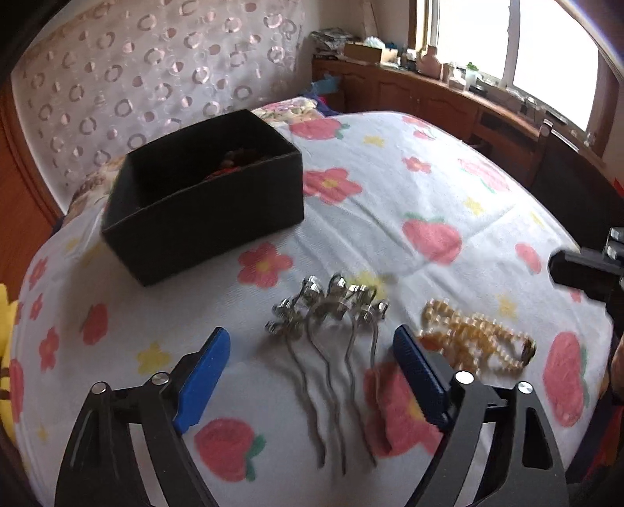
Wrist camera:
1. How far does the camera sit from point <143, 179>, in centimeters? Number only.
17.7
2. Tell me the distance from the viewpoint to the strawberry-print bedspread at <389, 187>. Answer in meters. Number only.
0.198
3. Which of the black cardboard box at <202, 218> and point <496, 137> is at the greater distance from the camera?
point <496, 137>
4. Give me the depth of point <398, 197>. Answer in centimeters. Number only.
18.9
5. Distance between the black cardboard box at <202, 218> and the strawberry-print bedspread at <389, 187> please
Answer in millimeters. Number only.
156
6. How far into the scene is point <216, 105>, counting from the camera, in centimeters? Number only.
149.5
